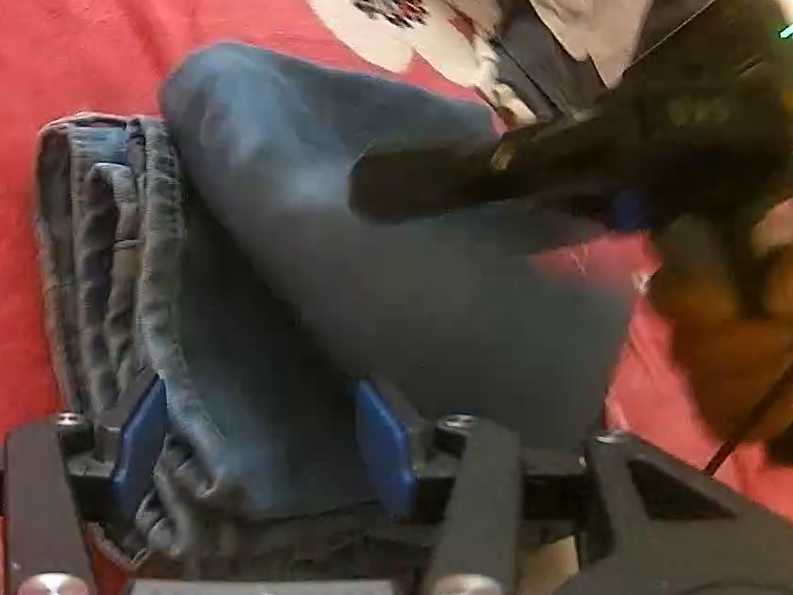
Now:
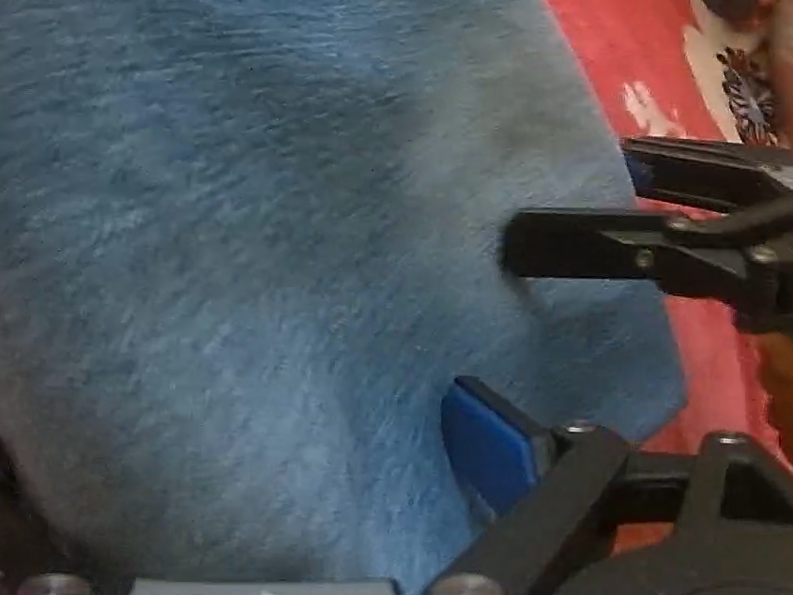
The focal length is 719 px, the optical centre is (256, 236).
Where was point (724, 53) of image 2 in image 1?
hidden
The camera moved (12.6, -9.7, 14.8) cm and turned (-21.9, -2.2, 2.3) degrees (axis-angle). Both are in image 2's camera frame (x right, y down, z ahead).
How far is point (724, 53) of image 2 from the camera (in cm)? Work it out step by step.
Same point in image 1: hidden, so can't triangulate
Depth ≈ 43.6 cm
